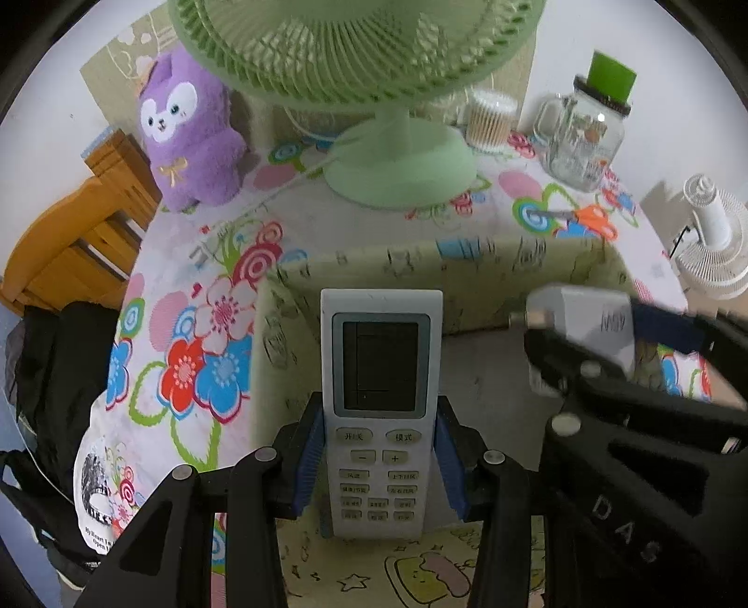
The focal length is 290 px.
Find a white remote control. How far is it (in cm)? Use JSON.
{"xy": [380, 336], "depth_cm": 10.4}
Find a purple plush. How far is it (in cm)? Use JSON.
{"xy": [193, 148], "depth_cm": 22.0}
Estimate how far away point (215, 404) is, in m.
0.202
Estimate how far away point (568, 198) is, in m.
0.265
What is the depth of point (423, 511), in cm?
10.9
